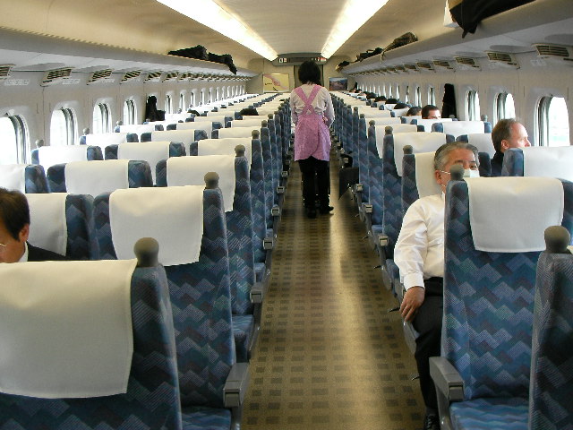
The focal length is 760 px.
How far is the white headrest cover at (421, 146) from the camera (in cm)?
455.7
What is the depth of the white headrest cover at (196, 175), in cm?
357.5
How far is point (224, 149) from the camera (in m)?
4.534
